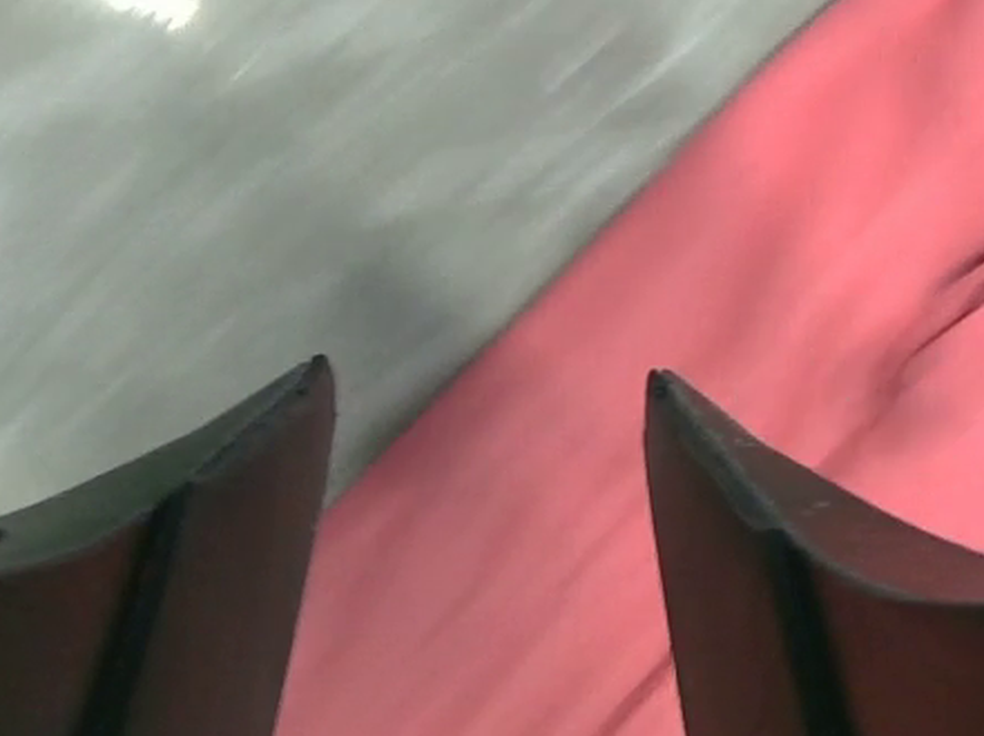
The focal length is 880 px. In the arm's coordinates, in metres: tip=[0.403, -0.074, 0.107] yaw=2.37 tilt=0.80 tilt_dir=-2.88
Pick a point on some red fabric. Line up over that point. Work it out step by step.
Red fabric: at (918, 253)
Where the gripper would land: (336, 278)
Error right in the picture: about 0.218 m
Error up in the picture: about -0.009 m, after correcting for the viewing angle (in raw pixels, the point is above the landing spot)
Picture right, in the arm's axes = (cos(yaw), sin(yaw)) = (cos(2.37), sin(2.37)) = (-0.717, 0.697)
Picture up, in the arm's axes = (-sin(yaw), cos(yaw)) = (-0.697, -0.717)
Move = error right * picture right + error up * picture up = 0.218 * (-0.717, 0.697) + (-0.009) * (-0.697, -0.717) = (-0.150, 0.158) m
New position = tip + move = (0.403, -0.074) + (-0.150, 0.158) = (0.253, 0.084) m
Distance to move = sqrt((-0.150)^2 + 0.158^2) = 0.218 m
Lined up to begin with (within 0.02 m)? 0.218 >= 0.02, so no
